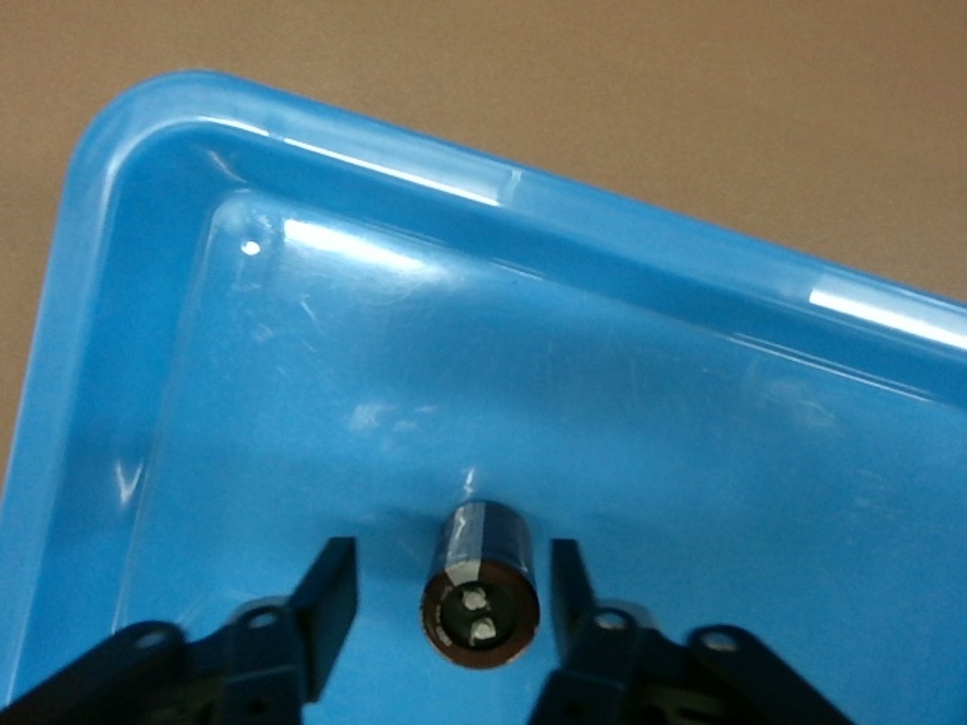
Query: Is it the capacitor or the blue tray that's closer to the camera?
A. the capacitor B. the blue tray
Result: A. the capacitor
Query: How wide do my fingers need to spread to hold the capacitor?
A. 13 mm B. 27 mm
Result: B. 27 mm
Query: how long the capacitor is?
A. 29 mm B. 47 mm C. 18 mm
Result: B. 47 mm
